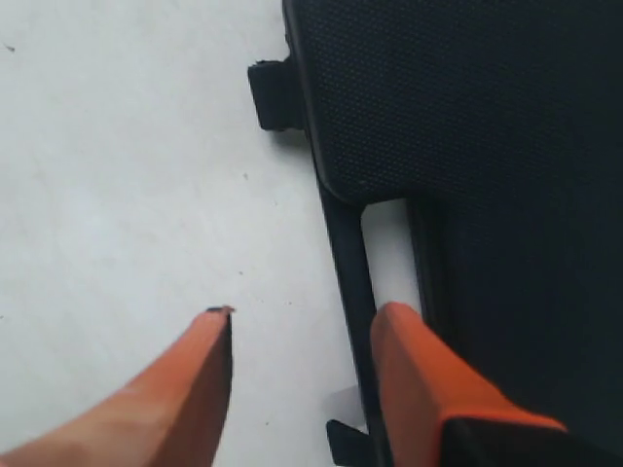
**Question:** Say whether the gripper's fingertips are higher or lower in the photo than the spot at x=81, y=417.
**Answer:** Higher.

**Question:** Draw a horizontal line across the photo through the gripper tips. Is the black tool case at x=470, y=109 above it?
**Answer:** Yes.

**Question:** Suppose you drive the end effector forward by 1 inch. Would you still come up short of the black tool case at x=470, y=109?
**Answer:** Yes.

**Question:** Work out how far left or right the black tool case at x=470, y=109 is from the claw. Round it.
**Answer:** Right by 0.06 meters.

